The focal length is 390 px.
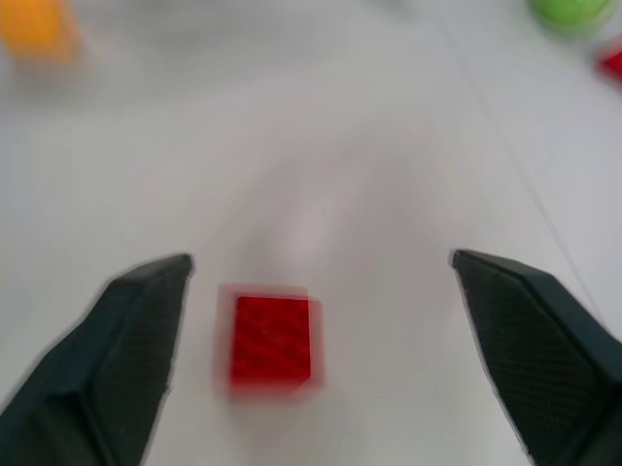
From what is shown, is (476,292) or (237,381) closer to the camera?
(476,292)

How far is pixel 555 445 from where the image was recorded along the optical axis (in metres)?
0.065

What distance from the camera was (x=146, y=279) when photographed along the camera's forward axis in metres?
0.075

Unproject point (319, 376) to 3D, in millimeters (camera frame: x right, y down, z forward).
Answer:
(5, 57, 150)

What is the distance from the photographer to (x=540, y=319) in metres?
0.067

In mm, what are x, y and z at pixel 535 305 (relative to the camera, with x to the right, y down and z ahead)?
(41, 13, 69)

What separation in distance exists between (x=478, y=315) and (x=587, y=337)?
0.031m

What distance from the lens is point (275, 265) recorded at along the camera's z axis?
7.43 inches

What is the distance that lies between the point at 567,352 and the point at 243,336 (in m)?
0.100

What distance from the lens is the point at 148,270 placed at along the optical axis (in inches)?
3.23

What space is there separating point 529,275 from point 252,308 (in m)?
0.094

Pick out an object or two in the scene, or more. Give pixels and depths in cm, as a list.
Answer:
- red cube [271,340]: 13.6 cm

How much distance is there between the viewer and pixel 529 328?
0.070 metres

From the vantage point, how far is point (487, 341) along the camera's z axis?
0.087 metres

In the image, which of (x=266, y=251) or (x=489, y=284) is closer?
(x=489, y=284)

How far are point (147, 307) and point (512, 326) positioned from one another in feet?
0.234

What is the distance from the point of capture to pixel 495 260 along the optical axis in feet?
0.292
